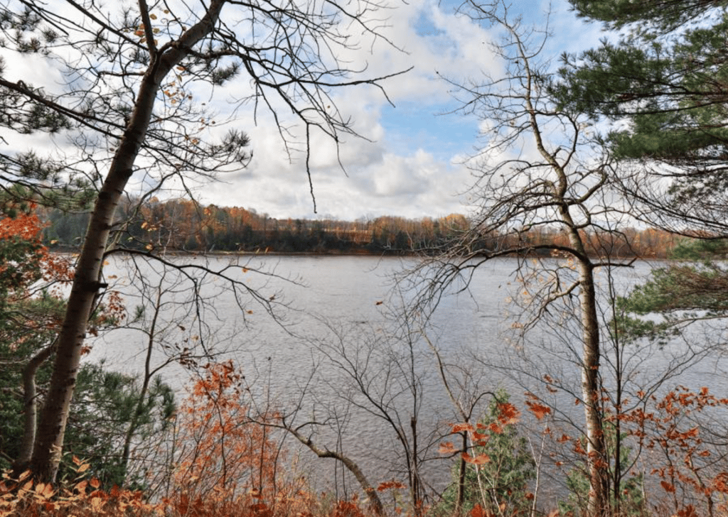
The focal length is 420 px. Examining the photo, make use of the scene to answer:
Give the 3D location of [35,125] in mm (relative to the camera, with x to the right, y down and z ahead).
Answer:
(-3026, -1230, 3887)

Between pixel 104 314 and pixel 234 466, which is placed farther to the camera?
pixel 234 466

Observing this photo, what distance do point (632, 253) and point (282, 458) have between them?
1000cm

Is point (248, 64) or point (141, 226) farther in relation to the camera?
point (141, 226)

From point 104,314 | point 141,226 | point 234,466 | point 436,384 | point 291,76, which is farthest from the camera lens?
point 436,384

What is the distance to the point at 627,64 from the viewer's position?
525cm

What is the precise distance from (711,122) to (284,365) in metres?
13.6

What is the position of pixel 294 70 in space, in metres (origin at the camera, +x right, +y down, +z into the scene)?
(-0.38, -1.03, 2.31)

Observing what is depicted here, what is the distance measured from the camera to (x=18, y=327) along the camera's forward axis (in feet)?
17.7

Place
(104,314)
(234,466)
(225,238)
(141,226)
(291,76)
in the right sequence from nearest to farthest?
1. (291,76)
2. (141,226)
3. (104,314)
4. (234,466)
5. (225,238)

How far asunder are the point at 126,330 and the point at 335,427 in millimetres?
12170

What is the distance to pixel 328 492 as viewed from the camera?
856 centimetres

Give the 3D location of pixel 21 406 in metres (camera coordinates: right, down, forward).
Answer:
(-5.08, 2.20, 6.25)

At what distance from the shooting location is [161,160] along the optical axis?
290 cm

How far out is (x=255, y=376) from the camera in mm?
14141

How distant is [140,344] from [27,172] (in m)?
15.0

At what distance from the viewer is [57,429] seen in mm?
2525

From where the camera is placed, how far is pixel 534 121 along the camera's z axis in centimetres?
714

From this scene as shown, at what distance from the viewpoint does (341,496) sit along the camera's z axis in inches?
356

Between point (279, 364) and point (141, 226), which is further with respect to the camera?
point (279, 364)

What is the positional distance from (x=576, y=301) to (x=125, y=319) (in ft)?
47.1

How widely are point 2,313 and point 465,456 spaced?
566 centimetres

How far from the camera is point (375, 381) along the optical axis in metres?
14.3
